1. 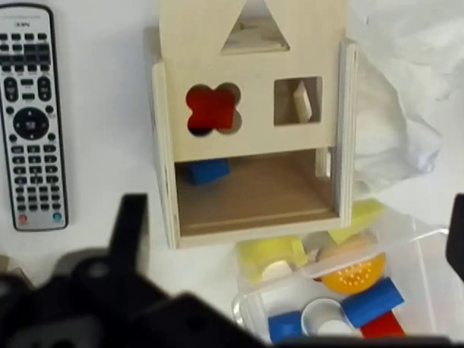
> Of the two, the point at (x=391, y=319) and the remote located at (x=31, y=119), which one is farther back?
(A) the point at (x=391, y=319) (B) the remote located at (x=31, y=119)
A
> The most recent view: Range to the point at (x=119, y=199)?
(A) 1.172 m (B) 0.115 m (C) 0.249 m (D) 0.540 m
D
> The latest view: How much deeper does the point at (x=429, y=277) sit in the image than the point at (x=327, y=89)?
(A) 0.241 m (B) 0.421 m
A
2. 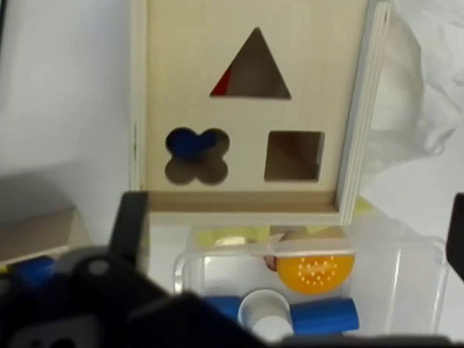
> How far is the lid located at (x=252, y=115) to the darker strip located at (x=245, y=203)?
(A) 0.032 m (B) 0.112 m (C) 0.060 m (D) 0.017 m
C
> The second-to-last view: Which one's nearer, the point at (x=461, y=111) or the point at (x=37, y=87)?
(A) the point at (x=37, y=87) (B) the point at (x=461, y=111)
A
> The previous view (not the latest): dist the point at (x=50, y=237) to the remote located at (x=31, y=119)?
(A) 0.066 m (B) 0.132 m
B
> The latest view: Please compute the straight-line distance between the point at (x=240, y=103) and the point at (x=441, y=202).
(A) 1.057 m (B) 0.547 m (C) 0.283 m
C
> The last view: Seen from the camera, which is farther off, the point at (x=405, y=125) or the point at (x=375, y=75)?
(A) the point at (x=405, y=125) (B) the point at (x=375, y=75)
A
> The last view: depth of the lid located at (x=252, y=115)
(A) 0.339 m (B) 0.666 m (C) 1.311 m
A
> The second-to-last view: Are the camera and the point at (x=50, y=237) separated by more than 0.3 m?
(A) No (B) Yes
B
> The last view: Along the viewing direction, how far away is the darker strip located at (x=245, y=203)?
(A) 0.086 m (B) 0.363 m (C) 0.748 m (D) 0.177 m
B
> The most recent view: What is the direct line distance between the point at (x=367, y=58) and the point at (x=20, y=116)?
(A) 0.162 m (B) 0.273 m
B
